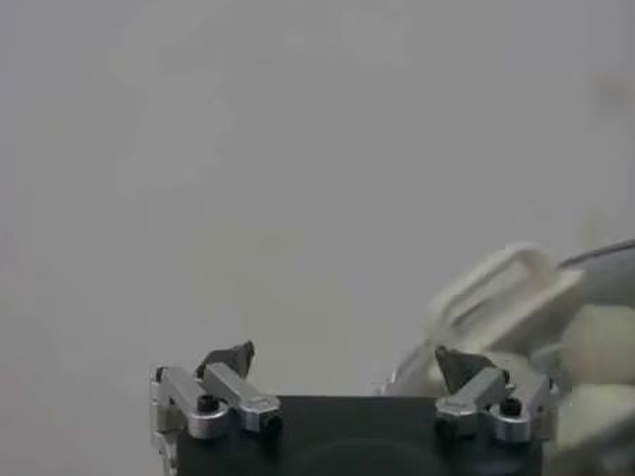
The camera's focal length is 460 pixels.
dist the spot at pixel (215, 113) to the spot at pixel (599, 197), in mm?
606 mm
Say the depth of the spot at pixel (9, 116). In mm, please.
637 mm
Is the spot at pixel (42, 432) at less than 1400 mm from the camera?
Yes
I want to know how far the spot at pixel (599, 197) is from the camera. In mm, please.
713 mm
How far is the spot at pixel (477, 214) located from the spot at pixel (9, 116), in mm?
686 mm
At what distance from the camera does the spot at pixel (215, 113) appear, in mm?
660 mm
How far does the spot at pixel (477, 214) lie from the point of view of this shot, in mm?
698 mm
